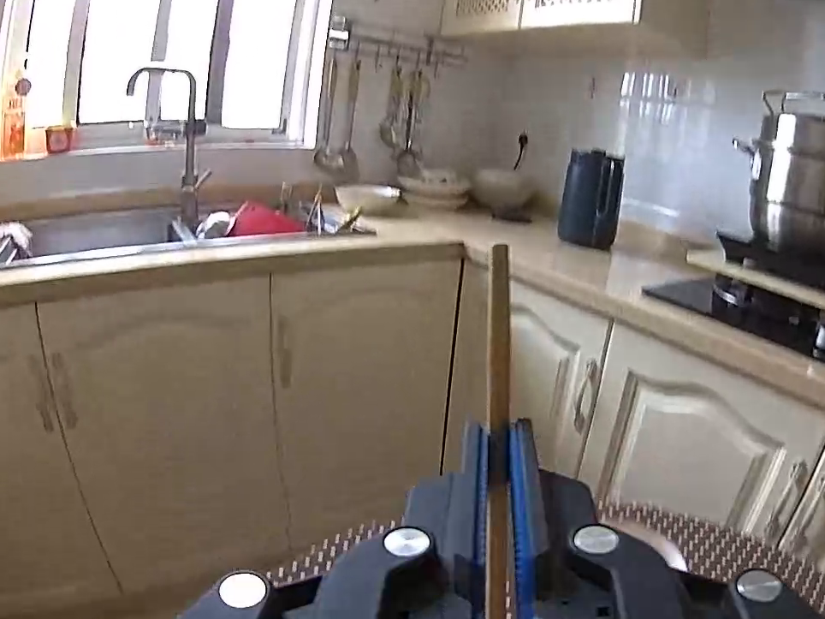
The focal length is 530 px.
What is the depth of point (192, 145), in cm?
107.2
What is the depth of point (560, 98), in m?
1.64
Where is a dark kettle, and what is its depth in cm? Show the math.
Pixel: (589, 212)
Edge pixels: (563, 193), (620, 203)
Apparent span = √((620 - 563)² + (203 - 193)²) = 58 px
True span ≈ 14.0 cm
Depth = focal length × true span / apparent span = 530 × 14.0 / 58 = 127.9 cm
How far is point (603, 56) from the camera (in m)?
1.48
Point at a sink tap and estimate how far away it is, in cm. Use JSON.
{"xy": [194, 127], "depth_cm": 106.9}
